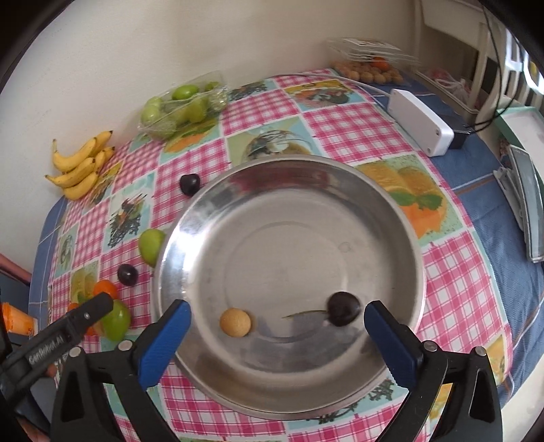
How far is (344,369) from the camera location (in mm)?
136

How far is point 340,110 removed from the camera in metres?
0.268

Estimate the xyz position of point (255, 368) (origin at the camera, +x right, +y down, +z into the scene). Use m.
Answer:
(-0.018, 0.110, 0.155)

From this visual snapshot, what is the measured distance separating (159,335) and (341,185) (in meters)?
0.188

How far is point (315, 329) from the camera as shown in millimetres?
161

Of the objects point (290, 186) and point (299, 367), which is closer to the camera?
point (299, 367)

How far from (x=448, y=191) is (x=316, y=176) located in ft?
0.547

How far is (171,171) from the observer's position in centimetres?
28.2

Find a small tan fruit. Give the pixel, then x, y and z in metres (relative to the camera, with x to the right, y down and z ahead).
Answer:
[235, 322], at (-0.033, 0.067, 0.159)

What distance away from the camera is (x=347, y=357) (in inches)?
5.62

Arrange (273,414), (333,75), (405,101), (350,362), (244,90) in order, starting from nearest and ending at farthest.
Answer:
(273,414) < (350,362) < (405,101) < (333,75) < (244,90)

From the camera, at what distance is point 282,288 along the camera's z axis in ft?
0.596

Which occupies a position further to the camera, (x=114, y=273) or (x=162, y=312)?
(x=114, y=273)

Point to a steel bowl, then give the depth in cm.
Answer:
[238, 190], 21.4 cm

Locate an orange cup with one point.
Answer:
(15, 320)

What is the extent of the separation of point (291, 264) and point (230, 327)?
0.255 ft

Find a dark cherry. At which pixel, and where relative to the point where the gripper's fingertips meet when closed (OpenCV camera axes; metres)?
[343,308], offset (0.050, 0.015, 0.016)

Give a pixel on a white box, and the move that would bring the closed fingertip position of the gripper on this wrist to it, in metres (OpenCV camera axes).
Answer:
(422, 121), offset (0.191, -0.192, 0.062)

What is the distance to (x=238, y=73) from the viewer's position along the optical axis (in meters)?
0.346

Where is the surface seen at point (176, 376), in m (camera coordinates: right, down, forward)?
(-0.101, 0.138, 0.161)

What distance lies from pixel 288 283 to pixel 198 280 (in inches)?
3.56

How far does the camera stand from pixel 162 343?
0.248 ft
